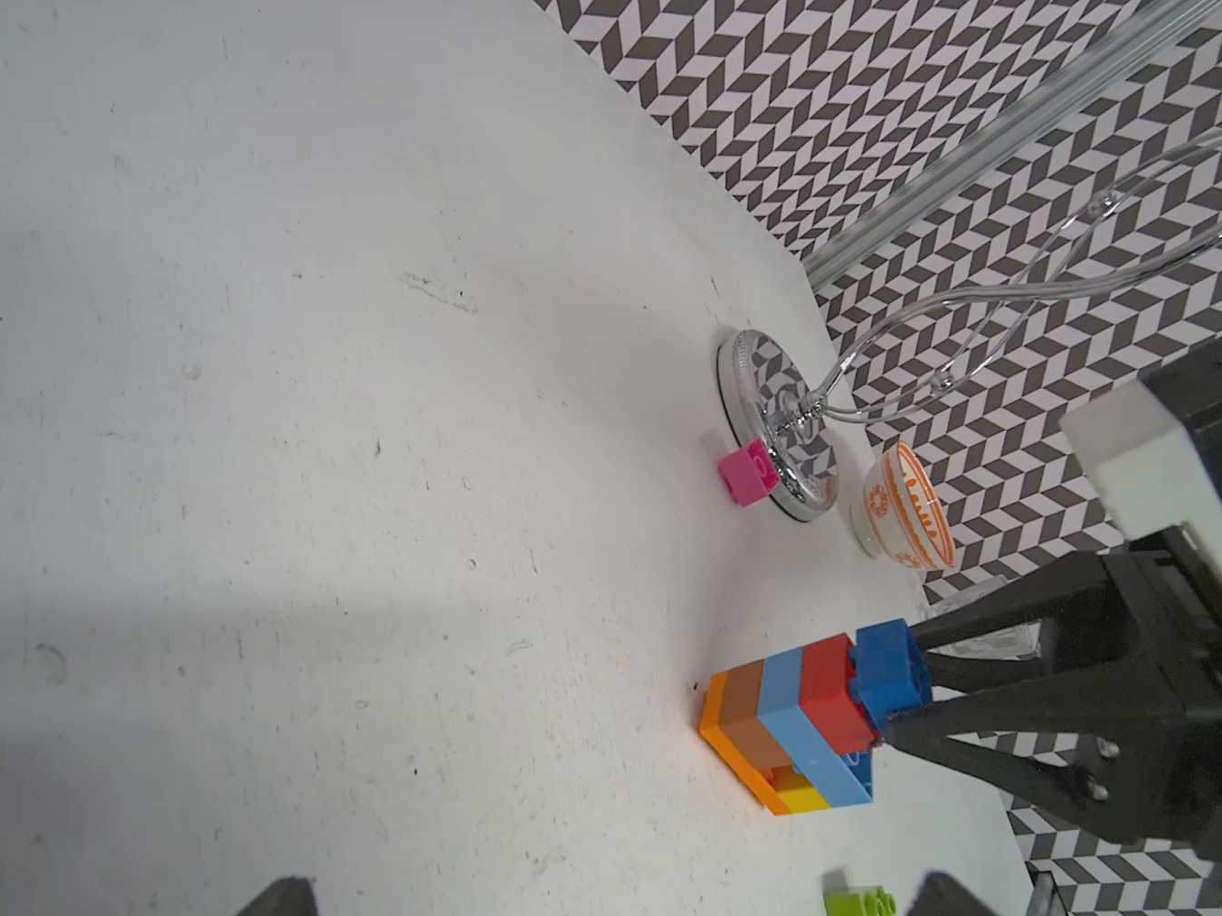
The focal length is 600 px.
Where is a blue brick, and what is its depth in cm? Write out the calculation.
Location: (887, 676)
Opposite edges: (854, 691), (922, 656)
Apparent span = sqrt((922 - 854)^2 + (691 - 656)^2) = 76 px
True span: about 2.8 cm
Distance = focal length * true span / apparent span = 600 * 2.8 / 76 = 22.1 cm
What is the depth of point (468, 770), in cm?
18.6
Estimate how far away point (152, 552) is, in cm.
14.3
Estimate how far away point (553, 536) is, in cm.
25.3
